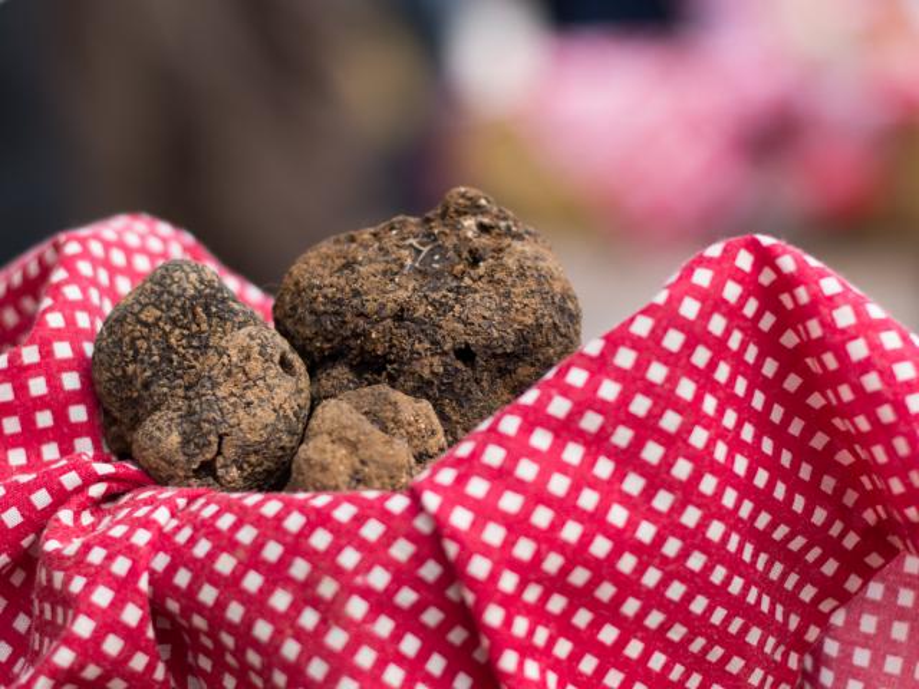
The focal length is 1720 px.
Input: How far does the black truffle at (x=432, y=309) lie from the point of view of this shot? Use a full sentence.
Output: Seen from the camera, the black truffle at (x=432, y=309) lies at a depth of 36.5 centimetres.
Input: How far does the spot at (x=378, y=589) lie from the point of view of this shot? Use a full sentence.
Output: Seen from the camera, the spot at (x=378, y=589) lies at a depth of 32.0 centimetres.
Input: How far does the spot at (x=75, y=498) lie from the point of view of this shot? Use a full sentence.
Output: Seen from the camera, the spot at (x=75, y=498) lies at a depth of 34.7 centimetres.
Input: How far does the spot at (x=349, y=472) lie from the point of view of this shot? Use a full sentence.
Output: Seen from the camera, the spot at (x=349, y=472) lies at a depth of 33.5 centimetres.
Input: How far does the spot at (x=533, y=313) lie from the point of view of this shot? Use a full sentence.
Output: Seen from the camera, the spot at (x=533, y=313) lies at a depth of 36.5 centimetres.
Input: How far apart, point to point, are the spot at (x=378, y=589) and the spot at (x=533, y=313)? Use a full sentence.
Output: The segment joining the spot at (x=378, y=589) and the spot at (x=533, y=313) has a length of 7.5 centimetres.
